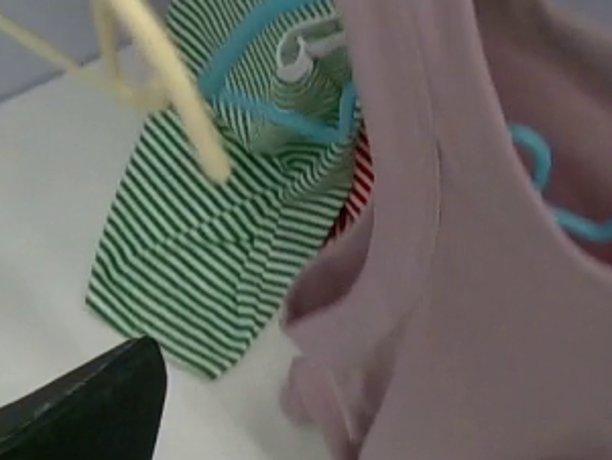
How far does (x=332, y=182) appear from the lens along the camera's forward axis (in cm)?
60.5

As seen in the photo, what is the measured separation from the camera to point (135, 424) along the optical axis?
139mm

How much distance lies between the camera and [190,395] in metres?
0.602

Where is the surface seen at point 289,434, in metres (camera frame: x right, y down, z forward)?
(-0.011, 0.150, 0.583)

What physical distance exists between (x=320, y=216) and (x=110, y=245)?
0.578 feet

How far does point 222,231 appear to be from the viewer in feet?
2.157

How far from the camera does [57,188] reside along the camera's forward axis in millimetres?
730

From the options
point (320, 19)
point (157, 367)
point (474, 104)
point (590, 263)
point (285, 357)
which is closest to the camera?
point (157, 367)

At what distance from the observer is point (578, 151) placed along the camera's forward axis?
0.776 ft

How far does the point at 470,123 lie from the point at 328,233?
429 mm

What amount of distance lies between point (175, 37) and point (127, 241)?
0.620ft

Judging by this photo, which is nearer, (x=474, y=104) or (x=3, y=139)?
(x=474, y=104)

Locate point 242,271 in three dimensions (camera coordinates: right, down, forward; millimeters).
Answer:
(-49, 34, 651)

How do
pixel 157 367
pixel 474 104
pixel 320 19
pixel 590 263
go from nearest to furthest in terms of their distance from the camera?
pixel 157 367
pixel 474 104
pixel 590 263
pixel 320 19

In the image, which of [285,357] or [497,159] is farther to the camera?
[285,357]

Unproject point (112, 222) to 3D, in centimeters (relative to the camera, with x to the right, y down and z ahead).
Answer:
(-16.0, -0.5, 69.6)

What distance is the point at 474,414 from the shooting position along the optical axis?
34.4 cm

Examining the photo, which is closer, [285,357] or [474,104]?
[474,104]

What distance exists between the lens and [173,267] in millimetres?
659

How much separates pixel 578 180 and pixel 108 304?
47.5cm

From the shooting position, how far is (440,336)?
310 millimetres

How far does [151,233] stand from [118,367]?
1.824 feet
